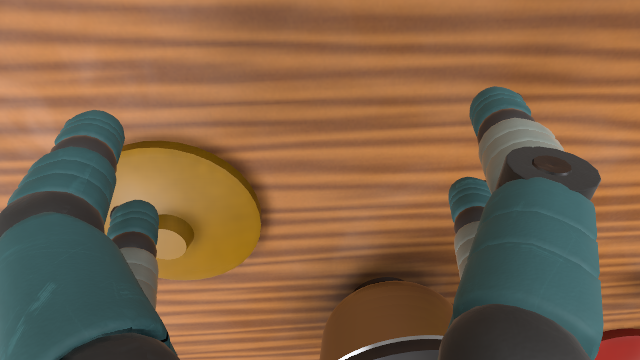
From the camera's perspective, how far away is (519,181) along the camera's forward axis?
7.0 cm

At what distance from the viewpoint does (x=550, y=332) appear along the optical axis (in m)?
0.043

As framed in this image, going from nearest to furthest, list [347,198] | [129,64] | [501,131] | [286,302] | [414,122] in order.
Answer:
[501,131] → [129,64] → [414,122] → [347,198] → [286,302]

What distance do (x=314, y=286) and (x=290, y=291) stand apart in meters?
0.017

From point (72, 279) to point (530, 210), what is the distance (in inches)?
3.00

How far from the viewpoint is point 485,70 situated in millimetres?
158

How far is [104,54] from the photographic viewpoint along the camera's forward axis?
0.143 meters

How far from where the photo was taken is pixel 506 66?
15.8 cm

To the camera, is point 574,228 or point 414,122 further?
point 414,122

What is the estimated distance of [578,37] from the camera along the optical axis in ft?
0.500

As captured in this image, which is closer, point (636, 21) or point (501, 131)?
point (501, 131)

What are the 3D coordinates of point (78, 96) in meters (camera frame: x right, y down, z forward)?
(-0.107, -0.037, 0.152)

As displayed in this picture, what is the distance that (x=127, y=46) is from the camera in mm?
141

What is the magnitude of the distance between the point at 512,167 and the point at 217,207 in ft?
0.469

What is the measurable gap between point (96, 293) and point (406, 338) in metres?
0.158

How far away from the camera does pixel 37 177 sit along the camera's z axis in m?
0.076

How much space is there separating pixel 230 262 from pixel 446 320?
12.7 cm

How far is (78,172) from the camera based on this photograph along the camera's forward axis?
0.263 ft

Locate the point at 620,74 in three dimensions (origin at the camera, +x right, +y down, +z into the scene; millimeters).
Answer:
(144, -51, 164)

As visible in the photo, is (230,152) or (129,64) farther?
(230,152)

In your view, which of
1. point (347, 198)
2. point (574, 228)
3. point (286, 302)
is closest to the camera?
point (574, 228)

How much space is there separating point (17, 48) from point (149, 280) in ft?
0.378

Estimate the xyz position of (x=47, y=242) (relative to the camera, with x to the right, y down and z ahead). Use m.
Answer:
(-0.046, 0.010, 0.057)
